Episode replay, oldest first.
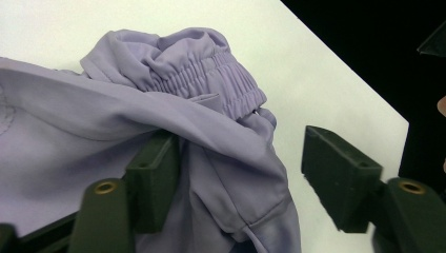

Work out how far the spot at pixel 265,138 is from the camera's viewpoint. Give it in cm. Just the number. 11.6
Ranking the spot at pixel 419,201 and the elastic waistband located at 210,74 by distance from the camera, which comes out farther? elastic waistband located at 210,74
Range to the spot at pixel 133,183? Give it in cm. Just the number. 6.5
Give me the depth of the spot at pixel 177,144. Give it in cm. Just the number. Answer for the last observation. 9.1
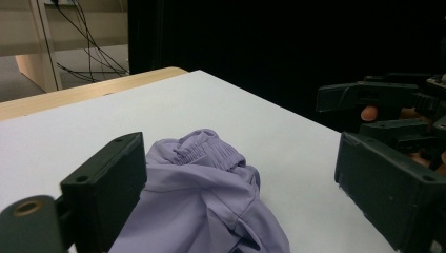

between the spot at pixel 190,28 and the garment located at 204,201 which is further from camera spot at pixel 190,28
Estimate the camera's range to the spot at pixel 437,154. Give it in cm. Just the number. 15.7
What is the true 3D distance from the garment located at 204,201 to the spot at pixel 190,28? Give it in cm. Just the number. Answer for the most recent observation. 126.6
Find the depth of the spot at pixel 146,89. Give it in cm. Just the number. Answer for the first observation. 11.1
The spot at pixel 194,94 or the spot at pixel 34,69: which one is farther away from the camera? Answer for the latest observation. spot at pixel 34,69
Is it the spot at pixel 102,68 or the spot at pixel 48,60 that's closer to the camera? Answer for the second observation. spot at pixel 48,60
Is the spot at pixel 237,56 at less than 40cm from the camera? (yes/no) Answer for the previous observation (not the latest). yes
